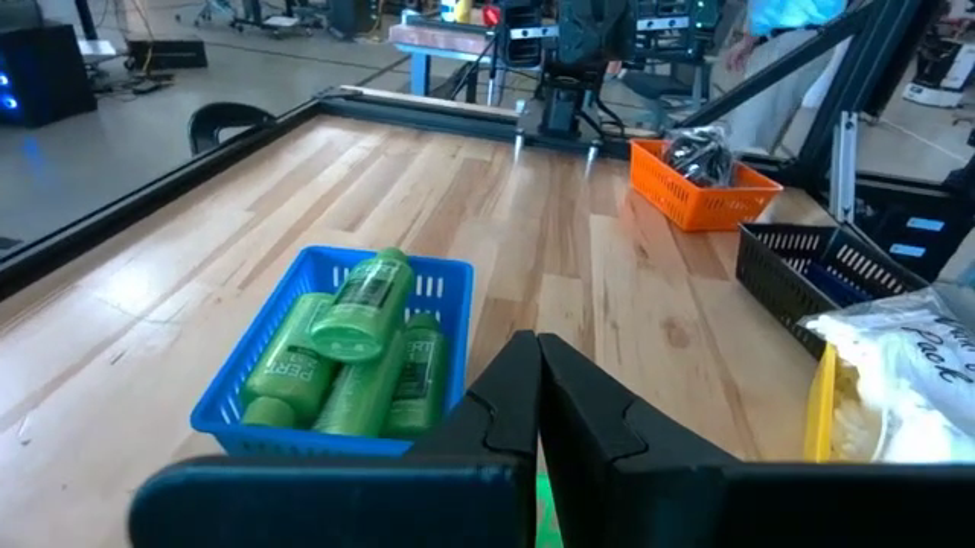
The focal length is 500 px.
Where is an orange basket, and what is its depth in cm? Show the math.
Location: (698, 207)
Edges: (632, 174), (762, 210)
Span in the image = sqrt((762 - 632)^2 + (210 - 174)^2) = 135 px
Physical span ≈ 15.4 cm
Depth = focal length * physical span / span in the image = 500 * 15.4 / 135 = 57.0 cm
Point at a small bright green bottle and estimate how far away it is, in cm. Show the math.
Location: (357, 405)
Edges: (341, 371), (392, 396)
Span in the image = sqrt((392 - 341)^2 + (396 - 371)^2) = 57 px
Physical span ≈ 2.9 cm
Depth = focal length * physical span / span in the image = 500 * 2.9 / 57 = 25.4 cm
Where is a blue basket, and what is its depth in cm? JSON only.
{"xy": [323, 264], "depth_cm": 32.7}
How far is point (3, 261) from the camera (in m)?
0.345
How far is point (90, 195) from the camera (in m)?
2.292
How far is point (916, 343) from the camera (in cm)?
27.8
